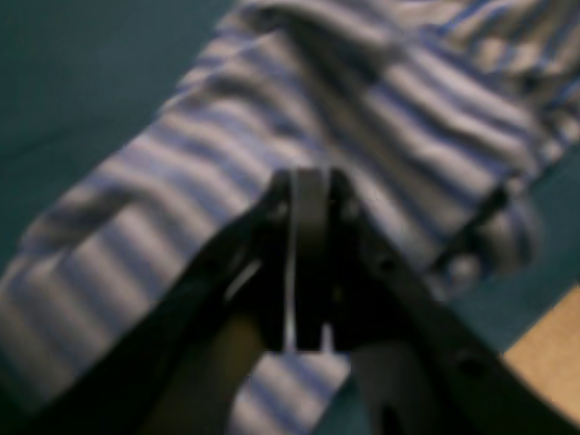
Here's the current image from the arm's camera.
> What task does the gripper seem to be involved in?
It seems to be handling a piece of cloth, perhaps to pick it up or fold it.
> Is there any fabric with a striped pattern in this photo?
Yes, a crumpled fabric with stripes is in view.
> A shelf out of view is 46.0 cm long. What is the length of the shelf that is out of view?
46.0 cm
> What is the distance between the camera and the blurred striped cloth near (395, 82), in inches? Return JSON.
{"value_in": 7.9}
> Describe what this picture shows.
A blurry close-up shows a dark gripper in front of a crumpled blue and whitish striped cloth on a dark greenish surface, with a tan area at the lower right.
